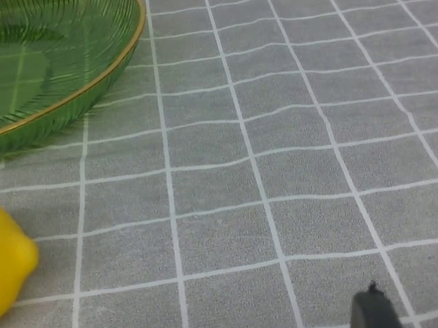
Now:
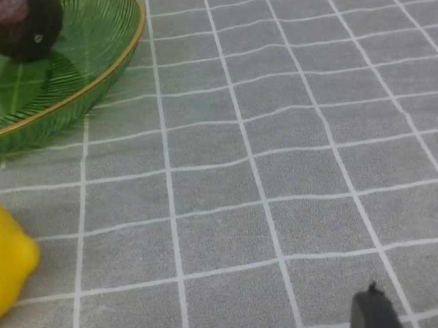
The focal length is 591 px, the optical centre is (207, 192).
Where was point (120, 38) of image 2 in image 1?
[120, 37]
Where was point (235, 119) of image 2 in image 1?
[235, 118]
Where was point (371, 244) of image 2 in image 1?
[372, 245]
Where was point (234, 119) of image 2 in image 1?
[234, 118]
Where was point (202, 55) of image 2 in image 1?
[203, 54]
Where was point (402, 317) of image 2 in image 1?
[403, 319]
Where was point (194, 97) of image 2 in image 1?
[194, 96]
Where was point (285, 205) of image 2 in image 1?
[286, 205]
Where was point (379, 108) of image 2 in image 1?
[381, 107]
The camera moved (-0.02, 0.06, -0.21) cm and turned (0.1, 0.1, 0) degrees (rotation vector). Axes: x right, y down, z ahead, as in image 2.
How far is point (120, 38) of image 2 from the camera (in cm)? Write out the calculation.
In image 1: (120, 37)
Lens distortion: small
Without the rotation = (120, 37) rotated by (-0.1, -0.1, 0) degrees = (119, 38)
Parallax in x = 119 - 120 = -1 px, too small to triangulate
Depth by eye ≈ 40.4 cm
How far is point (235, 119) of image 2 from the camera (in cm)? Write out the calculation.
In image 1: (235, 118)
Lens distortion: small
Without the rotation = (235, 118) rotated by (-0.1, -0.1, 0) degrees = (234, 119)
Parallax in x = 234 - 235 = -1 px, too small to triangulate
Depth by eye ≈ 36.7 cm
